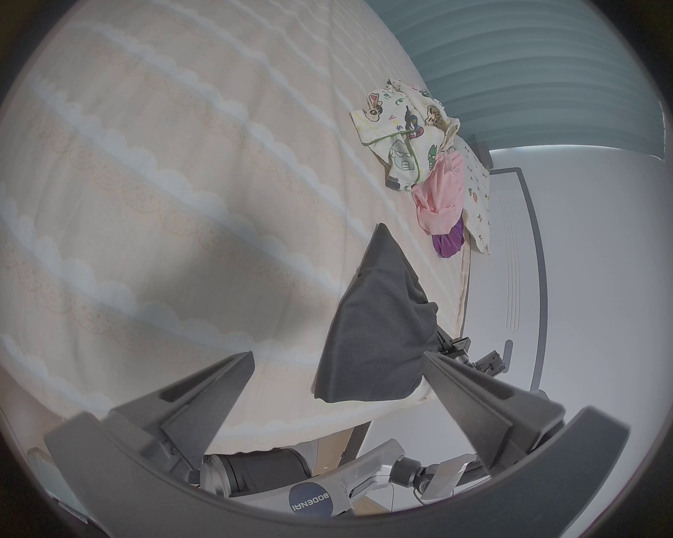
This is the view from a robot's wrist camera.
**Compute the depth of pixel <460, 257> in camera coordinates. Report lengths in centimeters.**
79.1 centimeters

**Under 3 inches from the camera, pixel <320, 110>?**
no

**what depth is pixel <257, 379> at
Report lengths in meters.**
0.126 meters

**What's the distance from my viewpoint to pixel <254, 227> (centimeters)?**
12.8 centimeters

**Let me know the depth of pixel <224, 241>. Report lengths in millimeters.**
112 millimeters

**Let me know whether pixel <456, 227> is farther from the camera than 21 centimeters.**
yes

